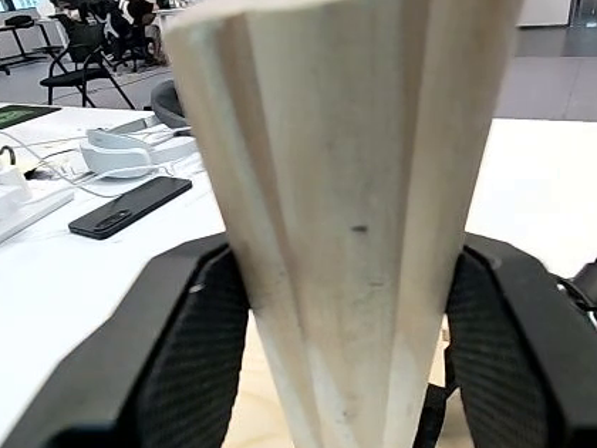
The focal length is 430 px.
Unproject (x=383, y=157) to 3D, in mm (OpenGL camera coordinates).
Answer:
(12, 10, -61)

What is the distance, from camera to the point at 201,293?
71 millimetres

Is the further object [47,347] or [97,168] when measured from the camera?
[97,168]

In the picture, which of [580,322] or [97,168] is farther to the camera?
[97,168]

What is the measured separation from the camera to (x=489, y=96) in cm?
5.8

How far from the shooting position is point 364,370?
9.5 cm

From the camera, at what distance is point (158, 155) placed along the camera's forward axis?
2.448 feet

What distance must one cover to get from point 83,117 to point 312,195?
4.170 feet

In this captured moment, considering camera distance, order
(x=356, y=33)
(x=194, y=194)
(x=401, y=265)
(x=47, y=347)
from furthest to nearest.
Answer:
(x=194, y=194) > (x=47, y=347) > (x=401, y=265) > (x=356, y=33)

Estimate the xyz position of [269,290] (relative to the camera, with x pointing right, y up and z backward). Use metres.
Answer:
(-0.005, -0.013, -0.083)

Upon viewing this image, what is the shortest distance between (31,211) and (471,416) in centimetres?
69.7

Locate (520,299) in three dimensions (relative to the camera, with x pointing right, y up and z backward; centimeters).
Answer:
(3.3, -1.1, -6.2)

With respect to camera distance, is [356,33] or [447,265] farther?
[447,265]

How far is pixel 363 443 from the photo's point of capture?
0.380 feet

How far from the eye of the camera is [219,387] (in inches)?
3.09

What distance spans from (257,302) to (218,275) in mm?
15

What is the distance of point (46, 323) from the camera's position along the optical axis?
0.441m

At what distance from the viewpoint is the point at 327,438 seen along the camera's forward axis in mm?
116

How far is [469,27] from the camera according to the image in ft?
0.166

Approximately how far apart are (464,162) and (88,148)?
77.8 cm

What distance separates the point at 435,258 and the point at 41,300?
497 mm

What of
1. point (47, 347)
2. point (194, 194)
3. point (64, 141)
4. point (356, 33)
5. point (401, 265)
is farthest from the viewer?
point (64, 141)
